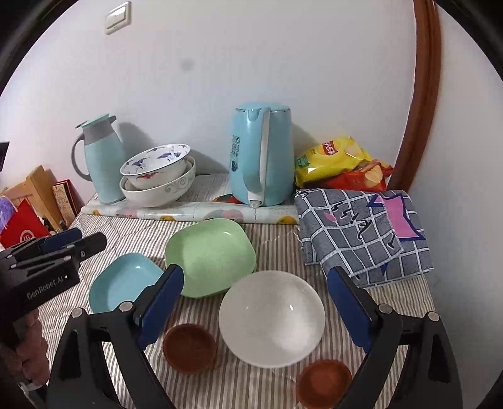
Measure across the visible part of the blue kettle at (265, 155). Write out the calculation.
Physical span ≈ 12.6 cm
Endpoints: (230, 155), (293, 155)
Span in pixels = 293 − 230 = 63 px
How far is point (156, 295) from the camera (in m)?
0.076
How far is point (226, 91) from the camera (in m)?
0.387
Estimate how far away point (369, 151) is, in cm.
46.4
